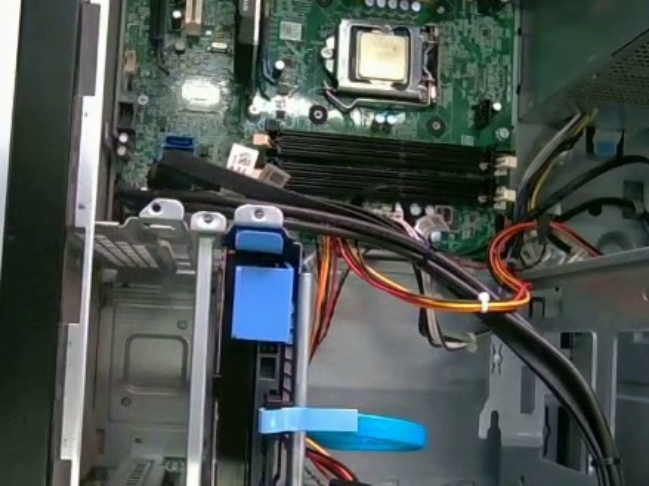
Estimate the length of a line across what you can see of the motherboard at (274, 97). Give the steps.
Real size ≈ 24.4 cm
Edges: (120, 94), (511, 103)
Apparent size = √((511 − 120)² + (103 − 94)²) = 391 px
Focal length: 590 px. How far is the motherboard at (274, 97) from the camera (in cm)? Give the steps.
Depth = focal length × real size ÷ apparent size = 590 × 24.4 ÷ 391 = 36.8 cm
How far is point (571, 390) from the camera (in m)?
0.26
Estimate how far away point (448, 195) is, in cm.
35.7
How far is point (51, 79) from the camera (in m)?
0.19
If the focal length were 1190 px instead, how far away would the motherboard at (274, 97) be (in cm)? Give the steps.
Depth = focal length × real size ÷ apparent size = 1190 × 24.4 ÷ 391 = 74.3 cm
